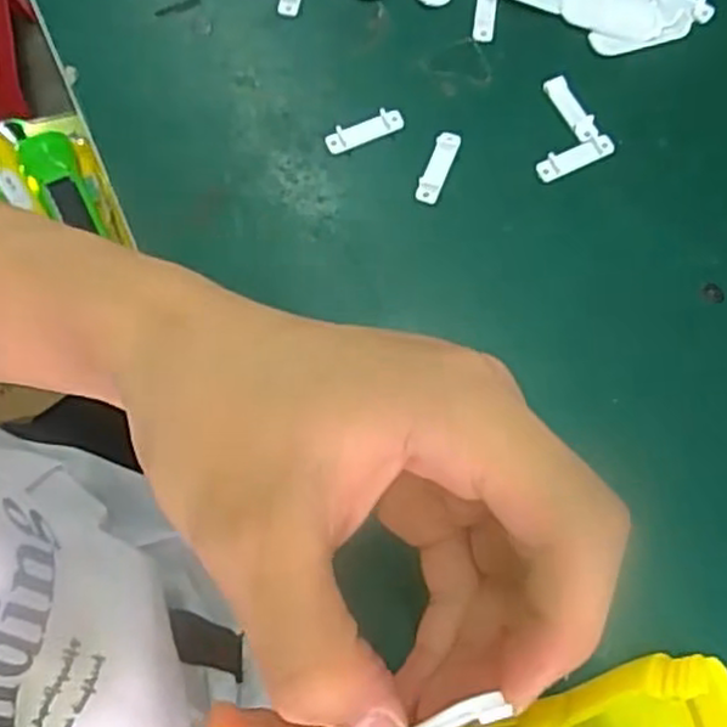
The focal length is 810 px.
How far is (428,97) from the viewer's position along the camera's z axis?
15.04 inches

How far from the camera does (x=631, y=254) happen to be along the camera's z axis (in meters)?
0.34

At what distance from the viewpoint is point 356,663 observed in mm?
162

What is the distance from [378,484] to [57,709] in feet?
0.62

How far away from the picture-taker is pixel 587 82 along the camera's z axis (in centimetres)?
38.0

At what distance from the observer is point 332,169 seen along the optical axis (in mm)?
378

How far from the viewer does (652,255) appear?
1.126 ft

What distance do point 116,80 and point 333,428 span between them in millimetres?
308

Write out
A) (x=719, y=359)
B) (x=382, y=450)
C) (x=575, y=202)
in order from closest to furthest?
(x=382, y=450) < (x=719, y=359) < (x=575, y=202)

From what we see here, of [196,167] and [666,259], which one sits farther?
[196,167]

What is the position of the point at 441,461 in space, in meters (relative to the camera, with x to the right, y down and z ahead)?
(0.016, 0.020, 0.164)

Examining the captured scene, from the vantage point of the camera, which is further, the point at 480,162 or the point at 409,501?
the point at 480,162

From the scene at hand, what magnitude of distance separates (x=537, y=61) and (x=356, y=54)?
0.09 metres

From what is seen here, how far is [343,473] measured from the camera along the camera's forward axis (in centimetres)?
17.0

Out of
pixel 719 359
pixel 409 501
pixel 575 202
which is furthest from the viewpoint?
pixel 575 202

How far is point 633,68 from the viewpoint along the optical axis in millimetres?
378

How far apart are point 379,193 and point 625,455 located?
6.23 inches

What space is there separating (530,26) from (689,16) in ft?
0.26

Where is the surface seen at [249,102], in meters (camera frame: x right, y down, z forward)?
(-0.054, -0.125, 0.394)

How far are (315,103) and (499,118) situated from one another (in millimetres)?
88

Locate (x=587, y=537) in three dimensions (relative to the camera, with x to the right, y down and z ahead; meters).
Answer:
(0.044, 0.034, 0.155)

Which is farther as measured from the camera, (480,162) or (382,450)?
(480,162)

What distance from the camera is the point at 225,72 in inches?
15.86
